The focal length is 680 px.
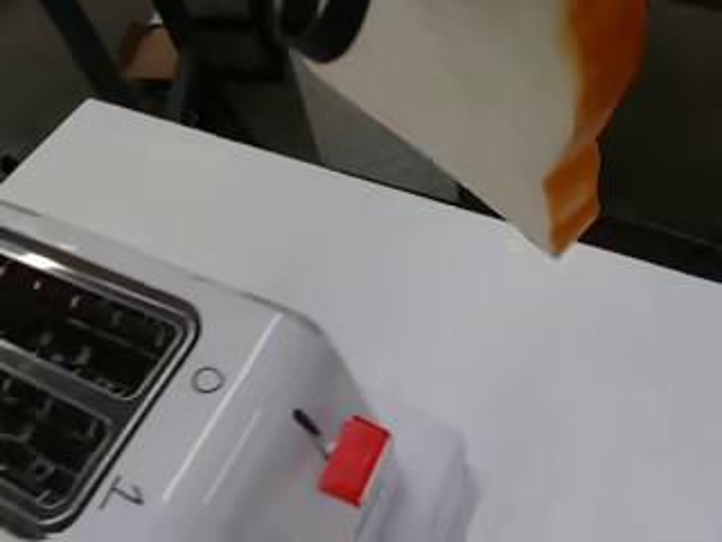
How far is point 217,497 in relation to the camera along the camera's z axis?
0.25m

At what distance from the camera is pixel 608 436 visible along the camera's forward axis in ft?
1.52

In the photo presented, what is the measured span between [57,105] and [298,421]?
170.7 centimetres

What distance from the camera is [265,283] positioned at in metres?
0.59

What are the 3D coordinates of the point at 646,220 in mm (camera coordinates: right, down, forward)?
(506, -91, 1236)

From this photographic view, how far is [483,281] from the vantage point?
1.811ft

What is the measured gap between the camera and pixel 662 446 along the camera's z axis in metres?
0.46

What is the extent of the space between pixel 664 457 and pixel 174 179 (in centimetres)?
49.2

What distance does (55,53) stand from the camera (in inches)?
73.47

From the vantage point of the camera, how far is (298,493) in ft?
0.93

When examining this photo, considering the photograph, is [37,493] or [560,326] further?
[560,326]

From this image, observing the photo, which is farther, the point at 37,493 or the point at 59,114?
the point at 59,114

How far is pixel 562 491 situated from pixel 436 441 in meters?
0.10

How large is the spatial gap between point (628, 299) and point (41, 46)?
1862 mm

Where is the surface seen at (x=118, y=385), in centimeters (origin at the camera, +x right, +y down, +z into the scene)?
(-10.0, 4.6, 28.0)

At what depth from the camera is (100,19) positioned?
6.237ft

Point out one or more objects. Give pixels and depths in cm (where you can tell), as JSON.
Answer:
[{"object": "toaster", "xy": [145, 382], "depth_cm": 27.5}, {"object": "bread slice", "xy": [495, 102]}]
